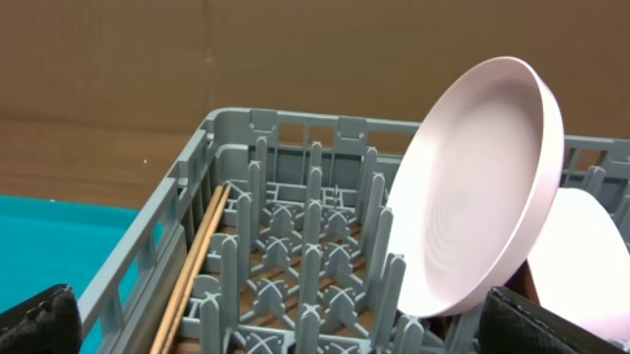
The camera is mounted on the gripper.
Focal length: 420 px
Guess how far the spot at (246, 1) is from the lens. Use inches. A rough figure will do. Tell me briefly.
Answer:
Approximately 21 inches.
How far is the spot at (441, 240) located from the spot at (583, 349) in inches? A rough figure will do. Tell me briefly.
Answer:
Close to 9 inches.
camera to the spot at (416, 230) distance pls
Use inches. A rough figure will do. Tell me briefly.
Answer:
About 13 inches from the camera.
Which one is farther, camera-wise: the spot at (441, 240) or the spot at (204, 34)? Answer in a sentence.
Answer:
The spot at (204, 34) is farther.
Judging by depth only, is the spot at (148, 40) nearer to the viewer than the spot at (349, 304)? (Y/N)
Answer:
N
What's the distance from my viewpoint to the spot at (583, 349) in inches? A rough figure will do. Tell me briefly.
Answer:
Depth: 3 inches.
